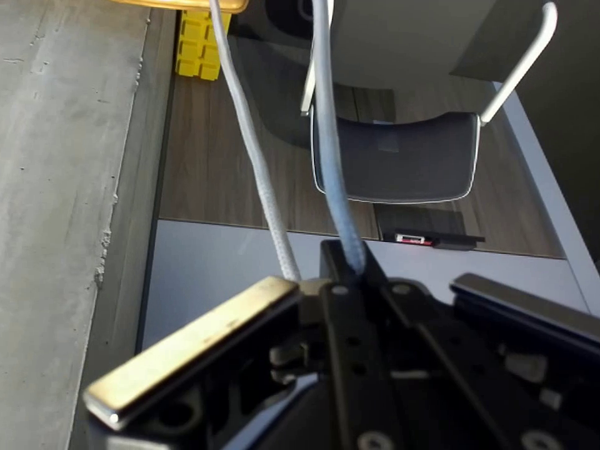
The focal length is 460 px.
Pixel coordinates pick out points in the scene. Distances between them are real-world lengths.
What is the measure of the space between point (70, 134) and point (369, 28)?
0.973 meters

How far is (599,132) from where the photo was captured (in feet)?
6.281

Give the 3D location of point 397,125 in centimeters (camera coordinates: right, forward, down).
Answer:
(30.2, 145.2, -30.9)

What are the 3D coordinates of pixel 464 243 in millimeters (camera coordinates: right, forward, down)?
(496, 1432, 56)

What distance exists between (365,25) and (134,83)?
839 mm

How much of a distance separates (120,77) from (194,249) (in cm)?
67.2

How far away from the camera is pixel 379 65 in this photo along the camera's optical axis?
4.673 ft

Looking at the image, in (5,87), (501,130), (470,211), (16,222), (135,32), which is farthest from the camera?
(501,130)

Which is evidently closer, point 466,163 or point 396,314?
point 396,314

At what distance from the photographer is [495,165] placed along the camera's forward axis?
1649 mm

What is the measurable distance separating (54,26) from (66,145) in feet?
0.748

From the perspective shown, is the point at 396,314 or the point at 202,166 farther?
the point at 202,166

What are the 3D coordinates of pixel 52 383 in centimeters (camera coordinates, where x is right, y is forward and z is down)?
(-23.5, 42.0, 15.1)

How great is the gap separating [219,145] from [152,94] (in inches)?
28.94

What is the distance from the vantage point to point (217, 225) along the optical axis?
1.301 metres

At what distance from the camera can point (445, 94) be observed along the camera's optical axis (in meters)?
1.745

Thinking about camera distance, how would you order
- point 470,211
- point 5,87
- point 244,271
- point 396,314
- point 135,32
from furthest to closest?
point 470,211, point 244,271, point 135,32, point 5,87, point 396,314

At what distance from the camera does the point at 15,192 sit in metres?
0.509

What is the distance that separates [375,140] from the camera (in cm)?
140.2

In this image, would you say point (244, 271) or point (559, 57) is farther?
point (559, 57)

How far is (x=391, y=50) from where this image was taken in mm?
1373

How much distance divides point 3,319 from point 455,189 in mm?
1135

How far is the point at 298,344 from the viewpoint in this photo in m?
0.122
